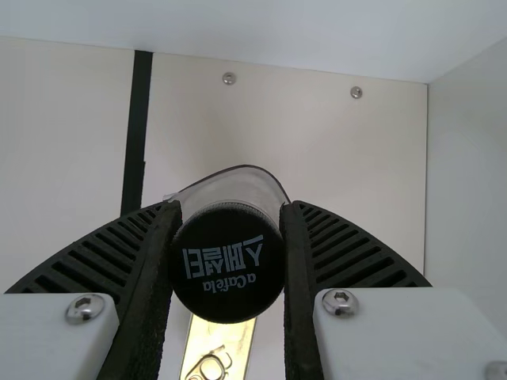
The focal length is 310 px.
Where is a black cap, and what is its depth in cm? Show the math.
Position in the image: (226, 255)
Opposite edges: (226, 202), (226, 322)
Size in pixels = 322 - 202 = 120 px
Physical size: about 3.8 cm
Depth = focal length * physical size / size in pixels = 310 * 3.8 / 120 = 9.8 cm
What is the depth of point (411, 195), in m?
0.339
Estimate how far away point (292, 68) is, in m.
0.335
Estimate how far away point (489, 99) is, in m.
0.269
